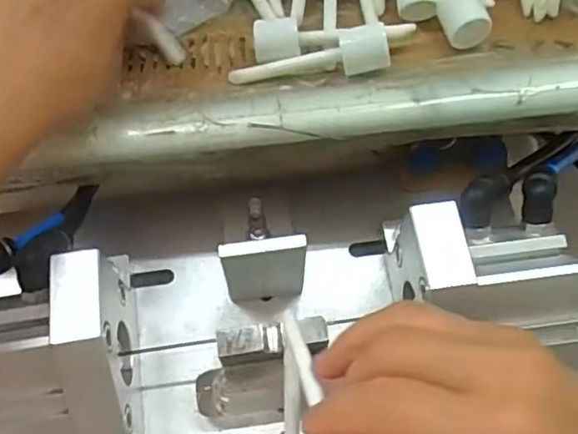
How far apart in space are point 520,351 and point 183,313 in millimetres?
177

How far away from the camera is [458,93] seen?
0.26 meters

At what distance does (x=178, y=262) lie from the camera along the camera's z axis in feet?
1.04

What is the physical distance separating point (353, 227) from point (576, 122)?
4.67 inches

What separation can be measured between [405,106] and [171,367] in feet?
0.55

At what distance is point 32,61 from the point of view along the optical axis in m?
0.23

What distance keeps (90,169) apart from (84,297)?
6.3 cm

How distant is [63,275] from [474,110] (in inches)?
7.32

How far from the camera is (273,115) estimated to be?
10.38 inches

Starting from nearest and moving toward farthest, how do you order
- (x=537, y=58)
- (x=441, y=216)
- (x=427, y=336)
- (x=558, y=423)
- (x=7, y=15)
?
1. (x=558, y=423)
2. (x=427, y=336)
3. (x=7, y=15)
4. (x=441, y=216)
5. (x=537, y=58)

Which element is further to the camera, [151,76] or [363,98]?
[151,76]

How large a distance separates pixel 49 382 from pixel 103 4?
15.2cm

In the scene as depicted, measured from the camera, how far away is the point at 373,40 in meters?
0.28

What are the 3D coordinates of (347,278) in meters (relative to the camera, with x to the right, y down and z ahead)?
(0.030, 0.032, 0.316)

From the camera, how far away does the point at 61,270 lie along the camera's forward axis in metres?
0.24

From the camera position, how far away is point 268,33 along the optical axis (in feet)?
0.94

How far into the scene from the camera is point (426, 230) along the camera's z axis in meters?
0.25

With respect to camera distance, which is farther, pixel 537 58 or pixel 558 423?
pixel 537 58

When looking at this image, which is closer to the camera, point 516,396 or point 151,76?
point 516,396

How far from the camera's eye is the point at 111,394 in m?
0.24

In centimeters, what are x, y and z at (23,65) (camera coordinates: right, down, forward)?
(-9.7, -5.6, 22.3)

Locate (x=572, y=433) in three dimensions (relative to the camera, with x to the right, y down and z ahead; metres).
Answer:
(0.078, 0.060, 0.168)

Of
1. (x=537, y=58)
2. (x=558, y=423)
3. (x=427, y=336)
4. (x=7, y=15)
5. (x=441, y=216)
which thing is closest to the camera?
(x=558, y=423)
